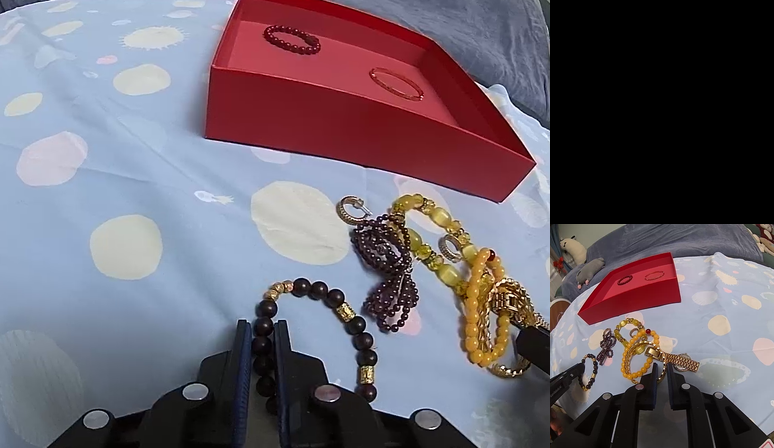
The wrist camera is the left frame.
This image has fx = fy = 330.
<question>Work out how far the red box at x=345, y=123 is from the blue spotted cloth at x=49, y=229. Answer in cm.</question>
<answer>16.7 cm</answer>
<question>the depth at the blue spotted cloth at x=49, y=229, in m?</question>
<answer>0.129 m</answer>
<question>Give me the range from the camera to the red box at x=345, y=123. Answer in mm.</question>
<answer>178 mm</answer>
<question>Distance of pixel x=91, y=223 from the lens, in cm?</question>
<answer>13.7 cm</answer>
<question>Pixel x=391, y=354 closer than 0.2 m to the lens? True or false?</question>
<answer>True</answer>
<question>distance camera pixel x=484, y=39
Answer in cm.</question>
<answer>92.3 cm</answer>
